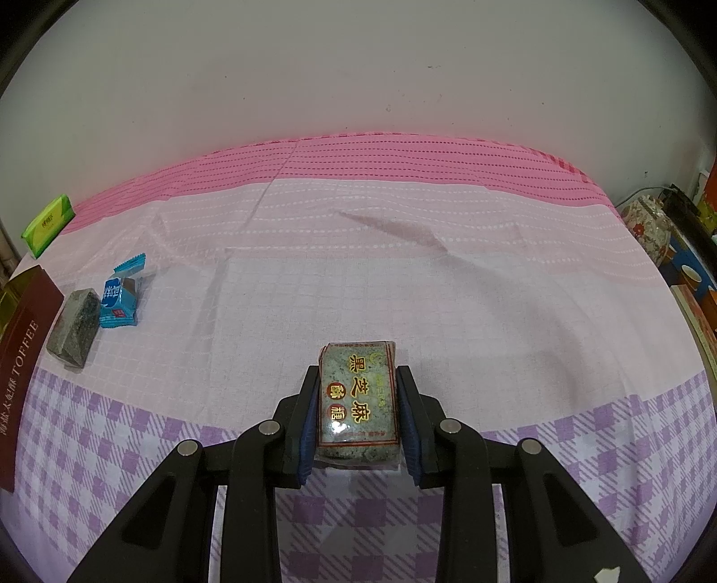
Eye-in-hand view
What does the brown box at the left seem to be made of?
It seems to be made of cardboard.
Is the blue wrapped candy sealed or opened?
Sealed
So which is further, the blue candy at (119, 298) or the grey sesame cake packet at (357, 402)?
blue candy
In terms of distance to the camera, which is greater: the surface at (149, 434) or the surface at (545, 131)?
surface at (545, 131)
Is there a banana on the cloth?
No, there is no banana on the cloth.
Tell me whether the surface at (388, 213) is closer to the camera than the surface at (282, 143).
yep
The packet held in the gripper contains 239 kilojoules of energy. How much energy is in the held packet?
239 kilojoules
